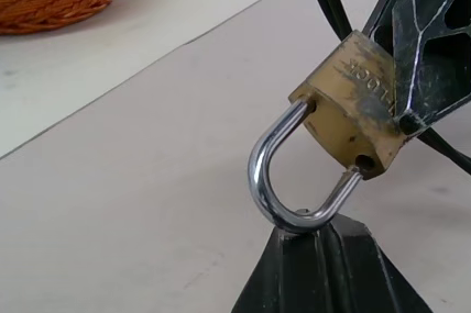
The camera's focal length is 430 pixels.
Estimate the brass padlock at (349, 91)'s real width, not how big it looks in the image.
2.2 centimetres or so.

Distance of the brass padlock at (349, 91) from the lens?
Approximately 8.4 centimetres.

